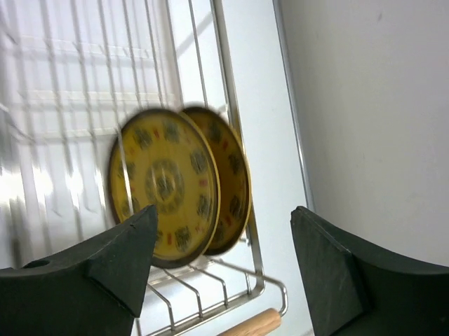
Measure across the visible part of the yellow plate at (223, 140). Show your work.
Physical span ≈ 12.5 cm
Edge pixels: (210, 109), (232, 246)
Span in pixels = √((232 − 210)² + (246 − 109)²) = 139 px
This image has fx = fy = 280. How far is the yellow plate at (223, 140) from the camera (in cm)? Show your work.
Distance = focal length × physical span / span in pixels = 280 × 12.5 / 139 = 25.2 cm
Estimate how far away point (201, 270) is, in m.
0.330
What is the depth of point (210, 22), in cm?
42.1
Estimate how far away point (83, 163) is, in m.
0.301
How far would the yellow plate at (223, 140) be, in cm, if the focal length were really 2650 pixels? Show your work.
Distance = focal length × physical span / span in pixels = 2650 × 12.5 / 139 = 238.3 cm
